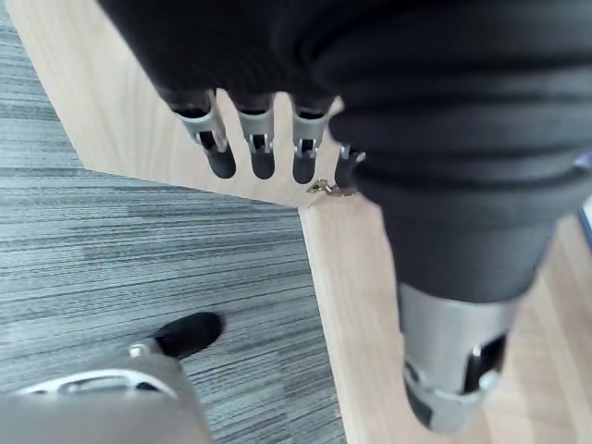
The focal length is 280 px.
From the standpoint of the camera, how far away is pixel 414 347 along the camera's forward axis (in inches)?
2.39

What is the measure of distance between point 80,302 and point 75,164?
0.816 feet

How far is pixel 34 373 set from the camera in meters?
0.41

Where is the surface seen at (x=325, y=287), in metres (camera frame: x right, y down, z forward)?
(0.049, 0.125, 0.606)

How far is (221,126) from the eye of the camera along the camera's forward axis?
135mm

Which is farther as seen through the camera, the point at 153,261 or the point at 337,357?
the point at 337,357

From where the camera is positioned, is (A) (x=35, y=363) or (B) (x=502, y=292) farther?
(A) (x=35, y=363)

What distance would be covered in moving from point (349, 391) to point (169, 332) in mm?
365

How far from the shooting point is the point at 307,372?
22.86 inches

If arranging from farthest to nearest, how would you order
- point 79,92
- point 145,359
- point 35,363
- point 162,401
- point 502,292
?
point 35,363
point 79,92
point 145,359
point 162,401
point 502,292

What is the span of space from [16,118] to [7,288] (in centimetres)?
30.0

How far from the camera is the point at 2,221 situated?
0.44m

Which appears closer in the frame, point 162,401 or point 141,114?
point 162,401

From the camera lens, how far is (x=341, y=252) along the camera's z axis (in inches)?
24.39

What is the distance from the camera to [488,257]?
0.04 m

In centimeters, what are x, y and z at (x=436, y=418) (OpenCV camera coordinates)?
(3.2, 4.6, 6.7)

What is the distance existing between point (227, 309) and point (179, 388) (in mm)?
366

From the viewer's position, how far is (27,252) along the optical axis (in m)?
0.45

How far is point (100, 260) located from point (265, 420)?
1.370ft

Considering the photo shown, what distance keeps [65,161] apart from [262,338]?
49.0 cm

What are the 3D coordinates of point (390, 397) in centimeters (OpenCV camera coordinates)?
(18.1, 34.4, 57.2)

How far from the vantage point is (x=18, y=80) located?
0.51m

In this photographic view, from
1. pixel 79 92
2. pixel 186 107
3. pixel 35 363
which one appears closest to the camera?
pixel 186 107
